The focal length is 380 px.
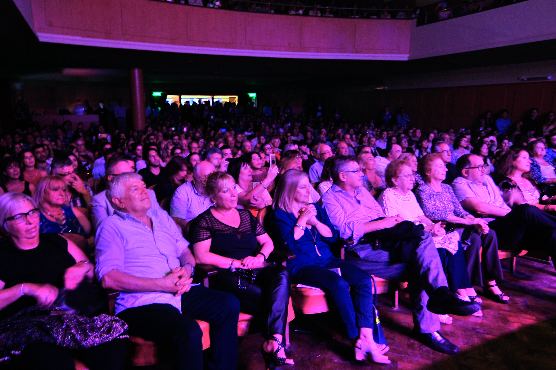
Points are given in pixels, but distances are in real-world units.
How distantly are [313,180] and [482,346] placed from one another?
7.42ft

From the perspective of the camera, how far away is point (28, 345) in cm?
142

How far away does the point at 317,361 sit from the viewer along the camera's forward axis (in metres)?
2.26

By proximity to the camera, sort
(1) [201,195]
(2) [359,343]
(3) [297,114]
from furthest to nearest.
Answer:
(3) [297,114] > (1) [201,195] > (2) [359,343]

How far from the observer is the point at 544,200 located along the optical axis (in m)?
3.51

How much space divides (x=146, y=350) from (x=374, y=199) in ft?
6.24

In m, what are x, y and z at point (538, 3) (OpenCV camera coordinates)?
(5.47, -3.83, 8.65)

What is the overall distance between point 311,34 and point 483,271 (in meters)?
9.20

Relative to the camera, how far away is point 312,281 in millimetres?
2225

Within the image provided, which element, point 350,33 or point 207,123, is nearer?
point 350,33

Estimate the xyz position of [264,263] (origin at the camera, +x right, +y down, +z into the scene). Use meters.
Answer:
(-0.08, 0.46, 2.22)

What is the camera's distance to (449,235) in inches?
106

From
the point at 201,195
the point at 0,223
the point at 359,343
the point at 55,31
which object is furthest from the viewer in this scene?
the point at 55,31

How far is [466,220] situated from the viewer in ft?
9.51

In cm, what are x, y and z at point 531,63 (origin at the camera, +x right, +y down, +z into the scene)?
(695, -332, 1121)

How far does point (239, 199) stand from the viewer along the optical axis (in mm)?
3103

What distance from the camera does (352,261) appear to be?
259 centimetres

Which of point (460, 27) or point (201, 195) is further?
point (460, 27)

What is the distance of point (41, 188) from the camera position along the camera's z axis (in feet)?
7.64

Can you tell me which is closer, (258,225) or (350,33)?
(258,225)

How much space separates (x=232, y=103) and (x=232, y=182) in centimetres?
1755

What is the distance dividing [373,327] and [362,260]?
1.48ft

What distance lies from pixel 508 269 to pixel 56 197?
12.6 feet
